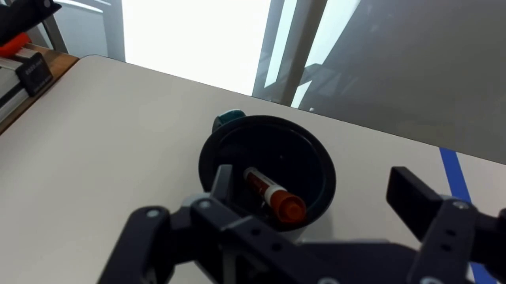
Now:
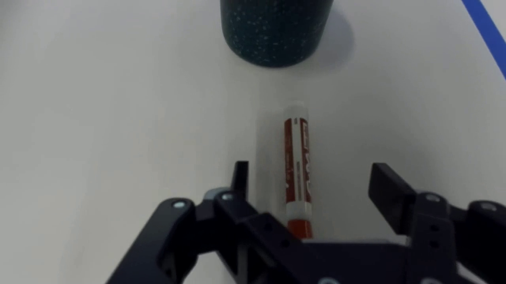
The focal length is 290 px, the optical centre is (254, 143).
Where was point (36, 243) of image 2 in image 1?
out of view
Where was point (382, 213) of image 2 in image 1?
on the gripper
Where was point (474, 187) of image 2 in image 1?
out of view
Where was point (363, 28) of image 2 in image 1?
[348, 219]
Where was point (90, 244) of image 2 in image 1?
out of view
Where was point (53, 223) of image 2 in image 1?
out of view
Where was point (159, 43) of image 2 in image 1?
[150, 197]
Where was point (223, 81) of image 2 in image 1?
hidden
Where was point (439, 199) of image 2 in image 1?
on the gripper
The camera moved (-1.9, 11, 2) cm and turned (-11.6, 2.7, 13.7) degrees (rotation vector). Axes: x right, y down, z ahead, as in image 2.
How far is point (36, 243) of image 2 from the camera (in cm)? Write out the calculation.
In image 1: out of view, so can't triangulate
Depth ≈ 17.6 cm
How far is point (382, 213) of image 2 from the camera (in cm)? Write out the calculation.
In image 1: it moves with the camera, so can't triangulate
Depth ≈ 14.8 cm
